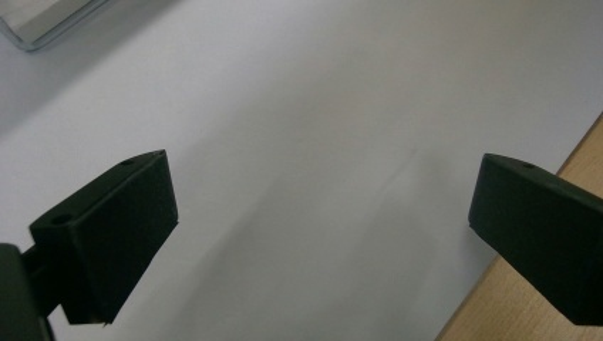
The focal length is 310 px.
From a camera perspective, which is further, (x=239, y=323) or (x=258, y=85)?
(x=258, y=85)

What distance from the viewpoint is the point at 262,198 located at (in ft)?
0.42

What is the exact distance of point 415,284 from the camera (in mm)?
109

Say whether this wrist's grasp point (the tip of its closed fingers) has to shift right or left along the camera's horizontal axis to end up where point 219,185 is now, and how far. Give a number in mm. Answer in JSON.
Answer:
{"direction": "left", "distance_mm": 45}

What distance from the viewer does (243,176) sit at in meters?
0.13

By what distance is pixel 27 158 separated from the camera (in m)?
0.15

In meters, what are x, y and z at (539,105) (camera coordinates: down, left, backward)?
(-0.028, -0.101, -0.130)

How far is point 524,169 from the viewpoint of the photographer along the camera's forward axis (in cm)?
7.6

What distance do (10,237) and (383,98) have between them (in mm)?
178

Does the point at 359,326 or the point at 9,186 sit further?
the point at 9,186

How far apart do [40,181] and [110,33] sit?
0.09 m

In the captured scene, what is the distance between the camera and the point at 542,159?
12.1 centimetres

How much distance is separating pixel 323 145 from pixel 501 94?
0.08m

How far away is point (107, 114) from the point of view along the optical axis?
0.516 feet

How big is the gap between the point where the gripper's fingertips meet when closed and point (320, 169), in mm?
19

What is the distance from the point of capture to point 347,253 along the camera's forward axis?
0.12 meters

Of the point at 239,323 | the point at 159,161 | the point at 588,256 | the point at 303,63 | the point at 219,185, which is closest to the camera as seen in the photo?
the point at 588,256

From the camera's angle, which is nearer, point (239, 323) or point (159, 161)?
point (159, 161)

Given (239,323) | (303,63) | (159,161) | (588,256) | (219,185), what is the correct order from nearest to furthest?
(588,256) → (159,161) → (239,323) → (219,185) → (303,63)

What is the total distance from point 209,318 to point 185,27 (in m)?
0.15

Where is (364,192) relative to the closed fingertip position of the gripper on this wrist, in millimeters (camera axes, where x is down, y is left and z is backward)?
(1, -16, -11)

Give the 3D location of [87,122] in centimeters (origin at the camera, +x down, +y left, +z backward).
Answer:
(-2.5, 11.0, -15.7)

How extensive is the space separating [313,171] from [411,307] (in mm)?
63

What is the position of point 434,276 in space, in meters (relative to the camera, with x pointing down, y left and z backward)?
(0.038, -0.047, -0.109)

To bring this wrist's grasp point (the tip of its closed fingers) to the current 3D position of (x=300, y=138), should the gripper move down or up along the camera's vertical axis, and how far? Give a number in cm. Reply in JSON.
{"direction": "up", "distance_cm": 2.2}

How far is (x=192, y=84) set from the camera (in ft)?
0.52
